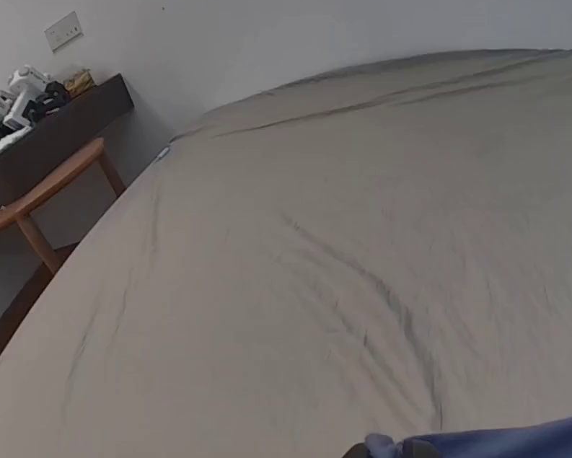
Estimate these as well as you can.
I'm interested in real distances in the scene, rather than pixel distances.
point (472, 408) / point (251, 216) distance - 46 centimetres
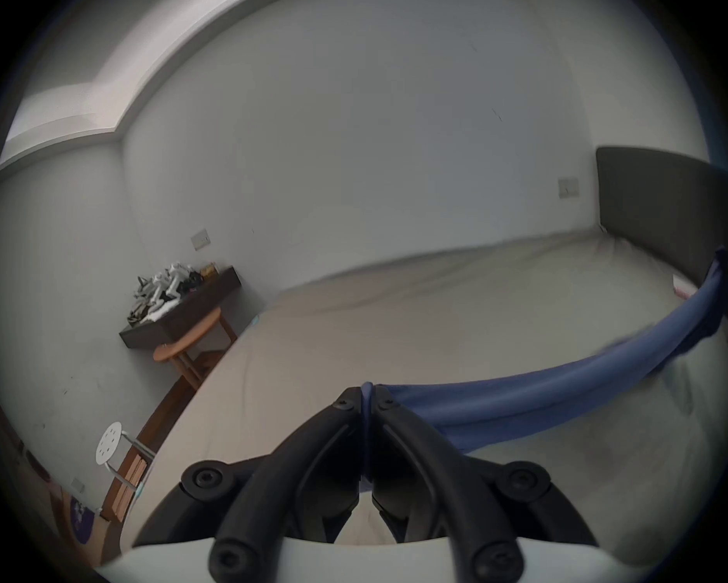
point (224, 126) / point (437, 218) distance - 125 centimetres
